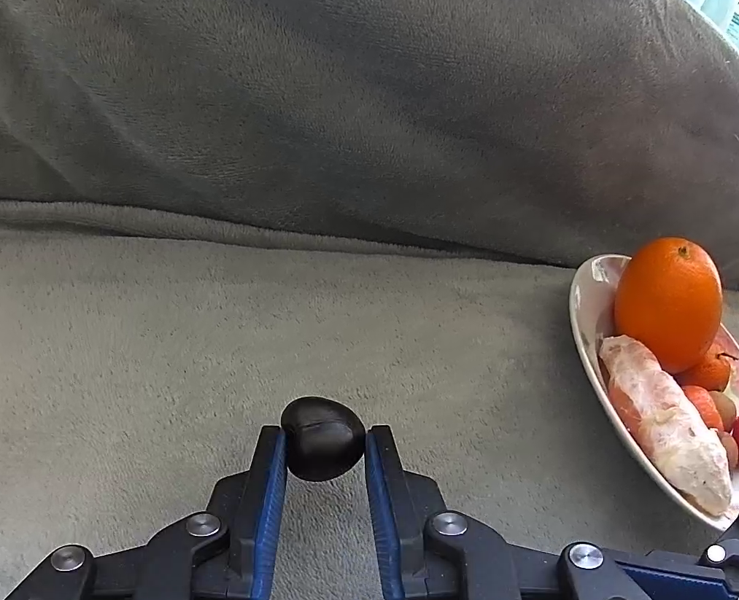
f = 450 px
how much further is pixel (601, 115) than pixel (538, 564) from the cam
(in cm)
10.9 cm
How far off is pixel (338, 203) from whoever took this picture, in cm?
20.6 cm
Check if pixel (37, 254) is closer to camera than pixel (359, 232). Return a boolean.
True
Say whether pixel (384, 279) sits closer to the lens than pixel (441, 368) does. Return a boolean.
False
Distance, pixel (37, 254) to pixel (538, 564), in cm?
21.8 cm
